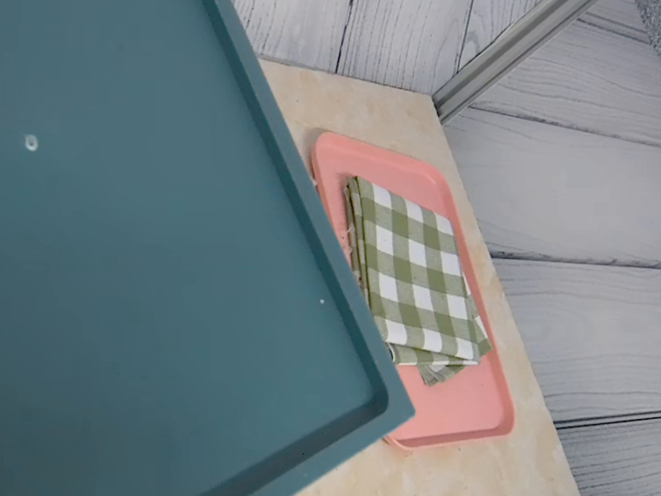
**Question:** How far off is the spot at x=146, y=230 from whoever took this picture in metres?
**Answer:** 0.153 m

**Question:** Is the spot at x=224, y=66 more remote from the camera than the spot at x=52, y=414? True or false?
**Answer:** true

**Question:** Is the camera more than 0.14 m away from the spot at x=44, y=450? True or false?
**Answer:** false

